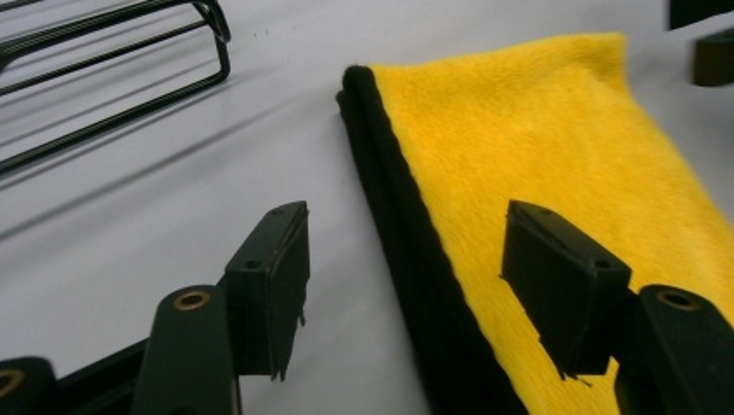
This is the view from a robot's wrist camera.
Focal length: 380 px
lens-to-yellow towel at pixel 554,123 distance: 18.3 cm
